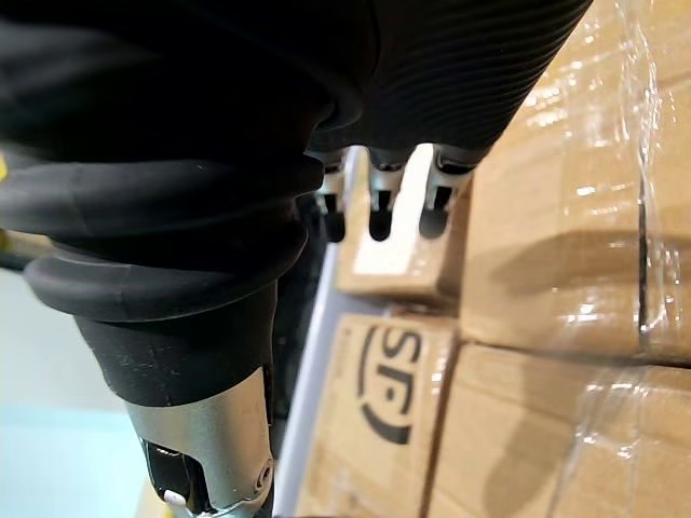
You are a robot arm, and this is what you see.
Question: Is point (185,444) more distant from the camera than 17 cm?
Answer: No.

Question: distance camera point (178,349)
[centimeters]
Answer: Roughly 6.3 cm.

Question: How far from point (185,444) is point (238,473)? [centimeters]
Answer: Around 1.9 cm.

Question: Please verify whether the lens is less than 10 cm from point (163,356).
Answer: Yes.

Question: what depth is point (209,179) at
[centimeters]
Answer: The camera is 4.8 cm from point (209,179).

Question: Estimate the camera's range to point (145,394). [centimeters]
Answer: Roughly 6.7 cm.

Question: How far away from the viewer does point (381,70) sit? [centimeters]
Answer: Roughly 6.5 cm from the viewpoint.

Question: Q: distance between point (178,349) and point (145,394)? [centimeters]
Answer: Somewhere around 1.5 cm.

